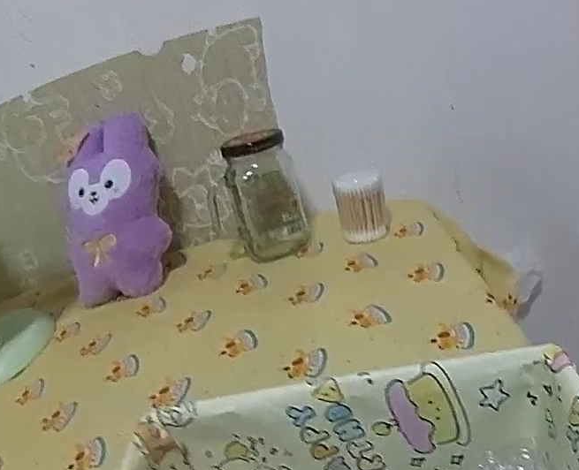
range to the cotton-swab tub near column 361, row 206: 60.8 centimetres
more distant of the cartoon-print storage box near column 392, row 412 / the spot at pixel column 545, row 255: the spot at pixel column 545, row 255
the spot at pixel column 560, row 422 distance from viewpoint: 19.1 centimetres
